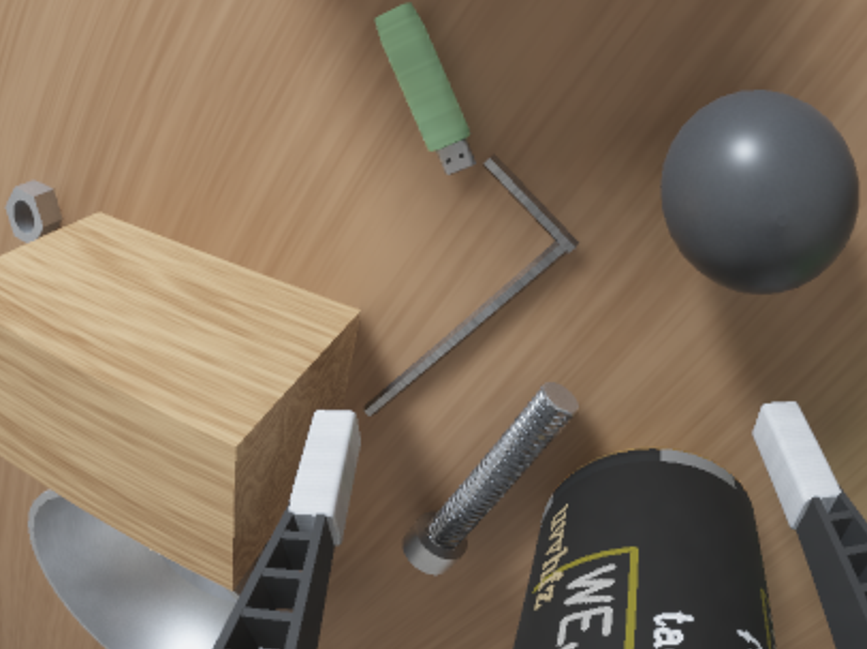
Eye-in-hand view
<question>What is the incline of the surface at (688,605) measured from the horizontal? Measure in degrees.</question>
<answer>approx. 90 deg</answer>
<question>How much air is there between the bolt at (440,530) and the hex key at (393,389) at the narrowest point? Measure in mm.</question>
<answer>approx. 22 mm</answer>
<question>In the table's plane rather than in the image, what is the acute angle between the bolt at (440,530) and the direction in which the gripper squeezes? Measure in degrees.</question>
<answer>approx. 59 deg</answer>
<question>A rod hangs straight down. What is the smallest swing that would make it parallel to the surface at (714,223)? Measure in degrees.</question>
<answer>approx. 54 deg</answer>
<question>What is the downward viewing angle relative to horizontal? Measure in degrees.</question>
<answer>approx. 60 deg</answer>
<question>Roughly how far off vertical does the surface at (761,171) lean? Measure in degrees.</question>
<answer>approx. 65 deg</answer>
